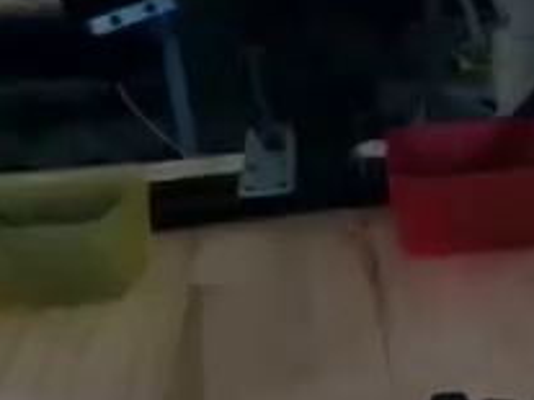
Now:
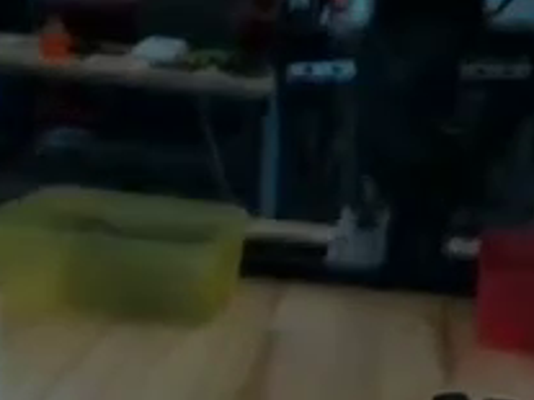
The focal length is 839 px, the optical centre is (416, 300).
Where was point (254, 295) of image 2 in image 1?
[170, 248]
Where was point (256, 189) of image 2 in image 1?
[169, 108]
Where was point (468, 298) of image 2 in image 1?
[385, 208]
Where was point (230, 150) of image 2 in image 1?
[133, 70]
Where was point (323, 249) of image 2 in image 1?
[234, 180]
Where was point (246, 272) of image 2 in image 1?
[157, 227]
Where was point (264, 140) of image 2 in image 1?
[163, 50]
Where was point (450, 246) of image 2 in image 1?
[359, 152]
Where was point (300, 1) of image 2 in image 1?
out of view
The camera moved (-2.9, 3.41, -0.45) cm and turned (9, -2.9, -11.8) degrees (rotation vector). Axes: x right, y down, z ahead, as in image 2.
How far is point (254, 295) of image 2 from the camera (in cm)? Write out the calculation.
Match in image 1: (170, 248)
Lens distortion: small
Corrected for the turn = (170, 248) rotated by (-9, 2.9, 11.8) degrees = (218, 335)
Parallax in y = 335 - 295 = 40 px
Pixels from centre = 335 - 300 = 35 px
Depth = (focal length * move down - pixels from centre * move ahead) / parallax = (839 * 3.41 - 35 * (-0.45)) / 40 = (2860.99 - (-15.75)) / 40 = 2876.74 / 40 = 71.9 cm
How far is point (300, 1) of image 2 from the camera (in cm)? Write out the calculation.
Match in image 1: out of view, so can't triangulate
Estimated depth ~ 249.0 cm
